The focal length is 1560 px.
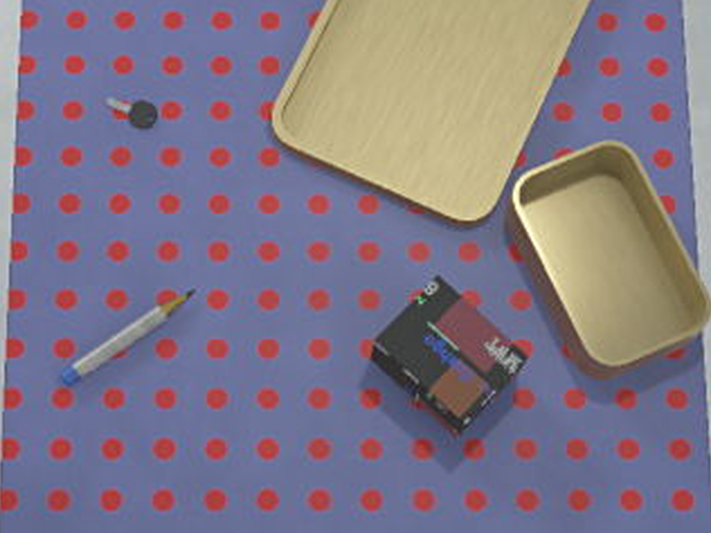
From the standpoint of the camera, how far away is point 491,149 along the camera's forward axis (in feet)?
3.95

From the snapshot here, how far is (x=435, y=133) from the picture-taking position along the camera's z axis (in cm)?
120.6

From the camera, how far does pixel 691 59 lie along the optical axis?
7.061 feet

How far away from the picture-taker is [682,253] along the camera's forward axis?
114.0 cm

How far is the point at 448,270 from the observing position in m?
1.18

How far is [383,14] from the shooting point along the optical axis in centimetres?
123.3

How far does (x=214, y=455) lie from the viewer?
1128 mm

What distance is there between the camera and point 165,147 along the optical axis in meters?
1.20
